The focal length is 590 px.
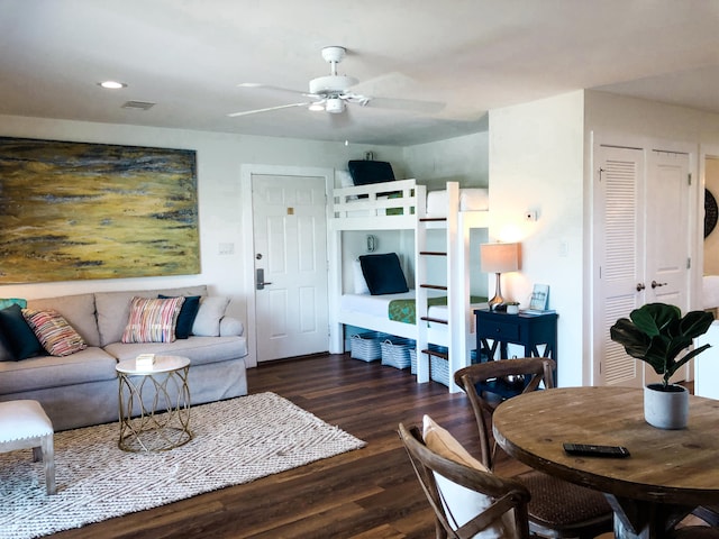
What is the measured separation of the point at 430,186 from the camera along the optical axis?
6723 millimetres

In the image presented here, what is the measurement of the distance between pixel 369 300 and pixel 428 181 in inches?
64.4

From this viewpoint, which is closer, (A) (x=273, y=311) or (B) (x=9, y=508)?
(B) (x=9, y=508)

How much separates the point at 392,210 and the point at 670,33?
10.3 feet

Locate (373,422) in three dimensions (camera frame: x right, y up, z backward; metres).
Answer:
(0.10, -1.10, -4.25)

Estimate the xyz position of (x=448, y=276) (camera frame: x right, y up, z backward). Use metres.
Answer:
(0.74, -0.06, -4.91)

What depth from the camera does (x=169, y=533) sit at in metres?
2.75

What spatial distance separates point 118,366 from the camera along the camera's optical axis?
12.6 ft

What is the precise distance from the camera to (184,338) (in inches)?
195

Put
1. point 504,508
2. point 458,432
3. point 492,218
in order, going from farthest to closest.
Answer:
point 492,218 > point 458,432 > point 504,508

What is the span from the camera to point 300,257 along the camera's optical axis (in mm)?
6367

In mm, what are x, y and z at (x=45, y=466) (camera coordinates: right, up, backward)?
(-1639, -1029, -3104)

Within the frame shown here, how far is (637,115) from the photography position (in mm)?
4555

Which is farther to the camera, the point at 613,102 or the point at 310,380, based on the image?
the point at 310,380

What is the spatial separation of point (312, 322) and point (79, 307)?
2.42m

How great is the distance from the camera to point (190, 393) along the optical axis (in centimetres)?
471

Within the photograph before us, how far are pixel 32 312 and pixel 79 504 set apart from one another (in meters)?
2.02

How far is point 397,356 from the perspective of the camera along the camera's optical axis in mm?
5848

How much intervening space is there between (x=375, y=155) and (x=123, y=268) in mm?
3063

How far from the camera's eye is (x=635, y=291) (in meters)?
4.63

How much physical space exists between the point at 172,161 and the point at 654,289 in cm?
435

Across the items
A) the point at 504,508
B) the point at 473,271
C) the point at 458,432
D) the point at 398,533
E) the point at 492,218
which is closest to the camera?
the point at 504,508
